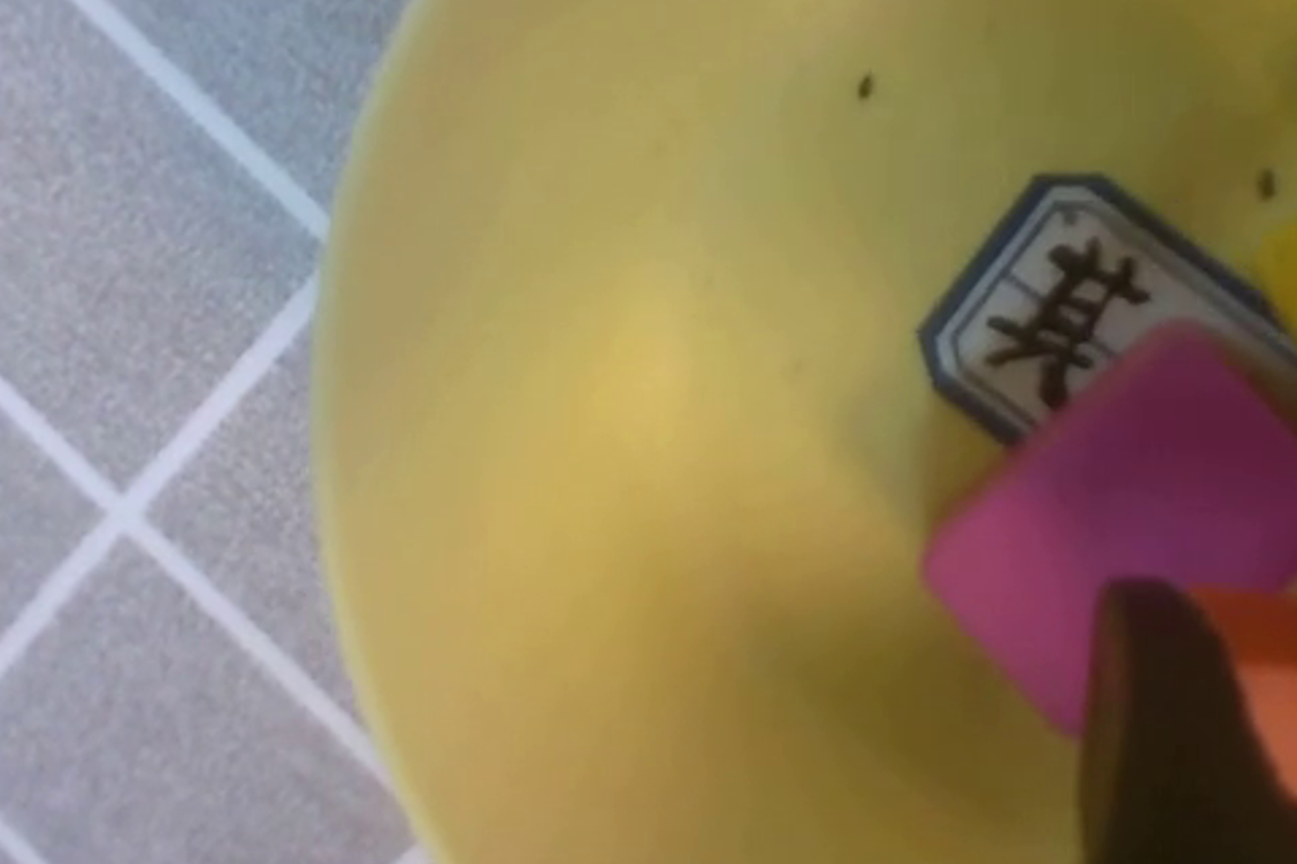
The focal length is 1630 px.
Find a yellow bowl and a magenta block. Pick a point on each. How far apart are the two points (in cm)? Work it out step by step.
Yellow bowl: at (640, 450), depth ~ 16.4 cm
Magenta block: at (1168, 478), depth ~ 14.6 cm
Offset across the image ~ 4.9 cm
Depth offset = 16.4 - 14.6 = 1.8 cm
Straight-line distance = sqrt(offset across the image**2 + depth offset**2) = sqrt(4.9**2 + 1.8**2) = 5.2 cm
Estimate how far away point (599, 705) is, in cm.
14.7
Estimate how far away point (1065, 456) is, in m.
0.148
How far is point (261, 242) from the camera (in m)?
0.176
